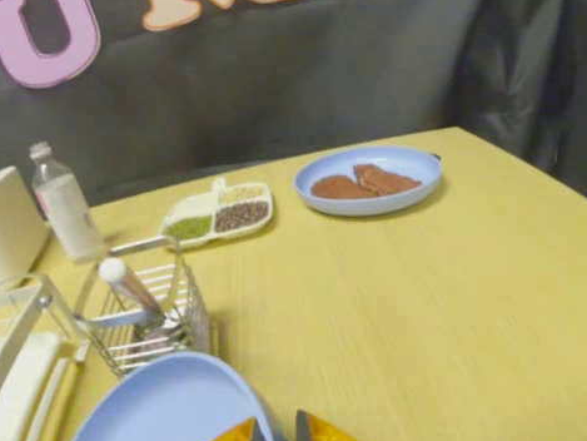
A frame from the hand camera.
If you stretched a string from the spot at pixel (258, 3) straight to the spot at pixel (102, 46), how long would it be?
326 mm.
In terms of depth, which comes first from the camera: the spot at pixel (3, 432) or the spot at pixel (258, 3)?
The spot at pixel (3, 432).
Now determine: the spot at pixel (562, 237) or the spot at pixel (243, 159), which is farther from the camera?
The spot at pixel (243, 159).
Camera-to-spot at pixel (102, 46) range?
703 mm.
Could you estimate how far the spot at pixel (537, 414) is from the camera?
205 mm.
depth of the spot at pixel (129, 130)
792 mm.
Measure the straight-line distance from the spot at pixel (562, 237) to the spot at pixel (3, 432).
568 mm.
